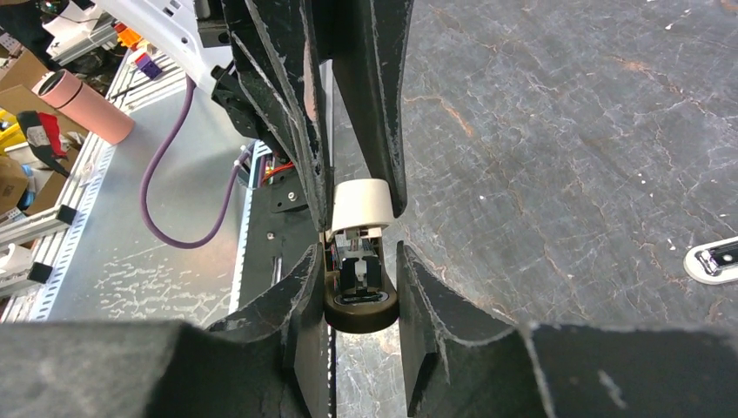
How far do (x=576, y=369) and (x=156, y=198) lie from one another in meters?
0.653

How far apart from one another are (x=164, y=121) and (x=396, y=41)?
0.703m

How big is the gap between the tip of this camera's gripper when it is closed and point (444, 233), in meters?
0.227

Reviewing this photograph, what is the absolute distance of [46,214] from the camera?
64.8 cm

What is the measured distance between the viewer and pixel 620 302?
27.9 centimetres

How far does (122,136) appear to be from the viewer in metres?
0.718

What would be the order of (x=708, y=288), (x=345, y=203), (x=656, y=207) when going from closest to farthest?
(x=345, y=203)
(x=708, y=288)
(x=656, y=207)

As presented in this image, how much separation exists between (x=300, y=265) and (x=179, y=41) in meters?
0.334

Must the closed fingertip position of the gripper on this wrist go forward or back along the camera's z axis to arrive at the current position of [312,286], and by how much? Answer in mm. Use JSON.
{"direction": "back", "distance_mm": 48}

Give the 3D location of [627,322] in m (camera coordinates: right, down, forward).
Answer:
(0.190, 0.082, 0.271)

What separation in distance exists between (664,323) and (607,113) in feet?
0.645

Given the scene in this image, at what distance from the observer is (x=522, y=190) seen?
35.3 centimetres

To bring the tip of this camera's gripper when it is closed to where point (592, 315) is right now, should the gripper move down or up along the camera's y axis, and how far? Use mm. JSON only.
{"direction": "down", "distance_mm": 63}

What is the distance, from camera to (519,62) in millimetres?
428

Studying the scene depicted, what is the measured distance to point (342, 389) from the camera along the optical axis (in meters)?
0.330

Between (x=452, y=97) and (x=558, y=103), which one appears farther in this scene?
(x=452, y=97)

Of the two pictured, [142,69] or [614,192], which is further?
[142,69]

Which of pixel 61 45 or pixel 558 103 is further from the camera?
pixel 61 45

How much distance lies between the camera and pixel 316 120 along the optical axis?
117mm

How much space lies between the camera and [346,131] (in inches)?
19.24

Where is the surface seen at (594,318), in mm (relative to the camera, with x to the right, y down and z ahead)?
(171, 81, 281)

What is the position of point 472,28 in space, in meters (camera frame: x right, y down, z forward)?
(0.138, -0.237, 0.487)

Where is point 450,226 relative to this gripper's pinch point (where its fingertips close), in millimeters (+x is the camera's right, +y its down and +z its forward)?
(82, -1, 215)

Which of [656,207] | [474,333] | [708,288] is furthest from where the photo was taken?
[656,207]

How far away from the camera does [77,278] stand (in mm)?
565

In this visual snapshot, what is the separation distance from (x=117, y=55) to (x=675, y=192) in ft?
4.422
